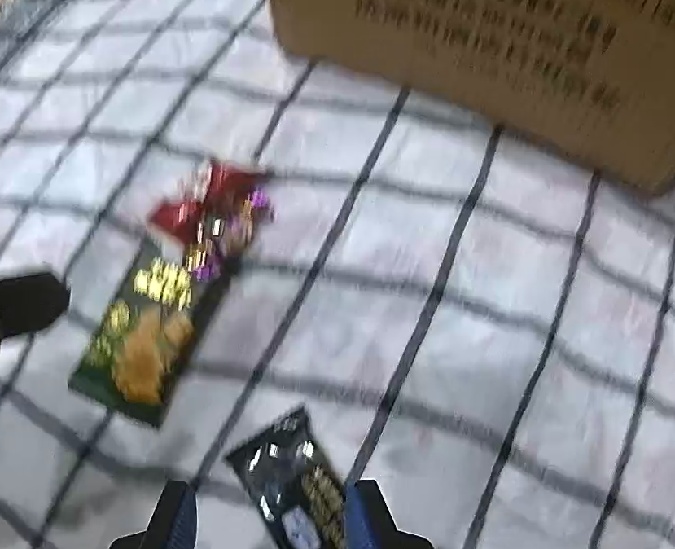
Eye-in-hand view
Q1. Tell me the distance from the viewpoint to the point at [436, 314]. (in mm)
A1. About 224 mm from the camera.

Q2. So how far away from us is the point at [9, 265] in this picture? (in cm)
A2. That's 24.2 cm.

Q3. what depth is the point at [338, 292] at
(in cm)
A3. Somewhere near 22.9 cm.

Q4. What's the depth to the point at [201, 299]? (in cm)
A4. It's 21.7 cm away.

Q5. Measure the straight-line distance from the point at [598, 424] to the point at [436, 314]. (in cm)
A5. Roughly 9.2 cm.

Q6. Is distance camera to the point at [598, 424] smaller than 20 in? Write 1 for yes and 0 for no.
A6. 1

